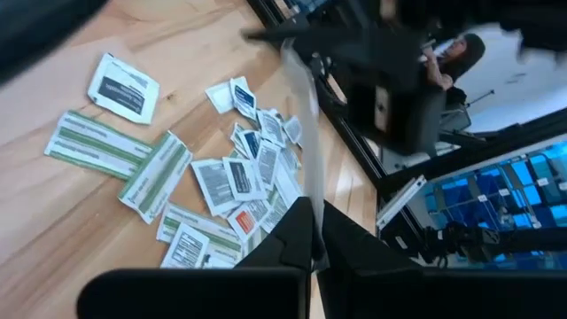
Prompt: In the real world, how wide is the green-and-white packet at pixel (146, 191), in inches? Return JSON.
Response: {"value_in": 1.3}

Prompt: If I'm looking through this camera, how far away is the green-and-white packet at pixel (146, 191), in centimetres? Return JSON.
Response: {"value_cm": 23.3}

